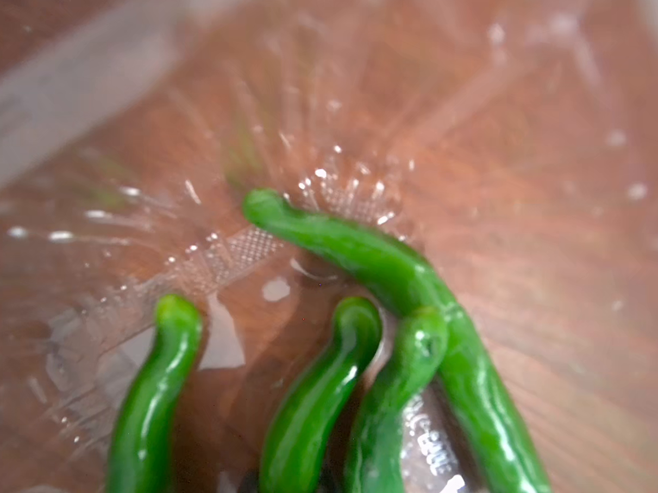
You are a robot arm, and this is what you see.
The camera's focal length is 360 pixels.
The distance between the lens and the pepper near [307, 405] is 7.7 cm.
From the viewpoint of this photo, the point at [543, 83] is 9.3 cm away.
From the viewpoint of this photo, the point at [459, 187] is 9.3 cm away.
